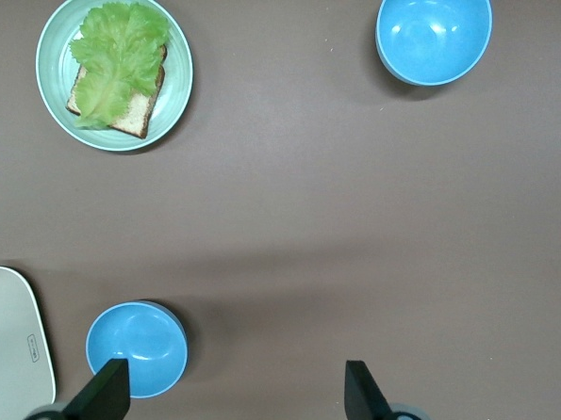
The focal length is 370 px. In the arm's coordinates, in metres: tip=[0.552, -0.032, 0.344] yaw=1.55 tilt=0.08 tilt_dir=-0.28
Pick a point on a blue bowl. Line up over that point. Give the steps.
Blue bowl: at (140, 331)
Where the gripper would land: (260, 232)
Error right in the picture ≈ -0.174 m
Error up in the picture ≈ -0.139 m
Picture right, in the arm's axes = (cos(yaw), sin(yaw)) = (cos(1.55), sin(1.55)) = (0.021, 1.000)
Picture up, in the arm's axes = (-sin(yaw), cos(yaw)) = (-1.000, 0.021)
Move = error right × picture right + error up × picture up = -0.174 × (0.021, 1.000) + (-0.139) × (-1.000, 0.021) = (0.135, -0.177) m
New position = tip + move = (0.552, -0.032) + (0.135, -0.177) = (0.687, -0.209) m
Distance to move = √(0.135² + (-0.177)²) = 0.223 m
Already lined up (within 0.02 m)? 0.223 ≥ 0.02, so no
